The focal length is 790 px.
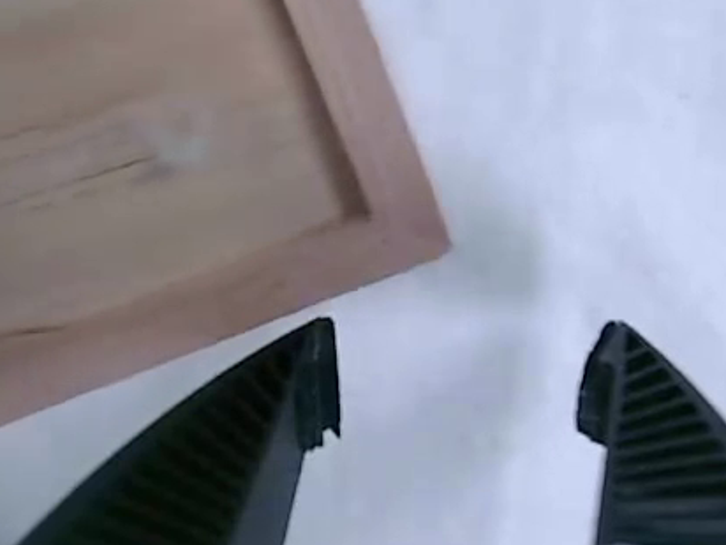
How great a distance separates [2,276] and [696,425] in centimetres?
11.4

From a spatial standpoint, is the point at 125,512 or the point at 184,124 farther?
the point at 184,124

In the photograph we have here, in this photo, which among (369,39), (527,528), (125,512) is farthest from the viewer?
(527,528)

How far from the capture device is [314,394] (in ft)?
0.404

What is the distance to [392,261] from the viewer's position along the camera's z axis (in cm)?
14.1

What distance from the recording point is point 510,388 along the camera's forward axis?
151mm

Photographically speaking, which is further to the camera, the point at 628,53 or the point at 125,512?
the point at 628,53

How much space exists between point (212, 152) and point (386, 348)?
0.156ft

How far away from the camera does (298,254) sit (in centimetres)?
14.1

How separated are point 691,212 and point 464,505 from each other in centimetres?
7.2

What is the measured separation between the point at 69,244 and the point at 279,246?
36mm

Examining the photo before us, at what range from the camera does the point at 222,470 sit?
0.322 ft

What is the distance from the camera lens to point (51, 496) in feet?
0.524

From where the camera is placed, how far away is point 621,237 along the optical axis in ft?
0.465

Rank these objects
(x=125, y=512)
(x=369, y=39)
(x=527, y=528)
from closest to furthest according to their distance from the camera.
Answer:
(x=125, y=512), (x=369, y=39), (x=527, y=528)

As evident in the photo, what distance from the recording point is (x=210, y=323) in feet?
0.475

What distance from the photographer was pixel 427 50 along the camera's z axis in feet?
0.426

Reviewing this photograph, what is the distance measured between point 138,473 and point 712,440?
0.070 meters

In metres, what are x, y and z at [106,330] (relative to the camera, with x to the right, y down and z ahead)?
(-0.046, 0.010, 0.145)

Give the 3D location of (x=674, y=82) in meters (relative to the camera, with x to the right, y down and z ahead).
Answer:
(0.053, -0.032, 0.132)

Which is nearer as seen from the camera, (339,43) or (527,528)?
(339,43)

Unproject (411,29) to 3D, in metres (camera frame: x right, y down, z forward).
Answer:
(0.008, -0.040, 0.128)
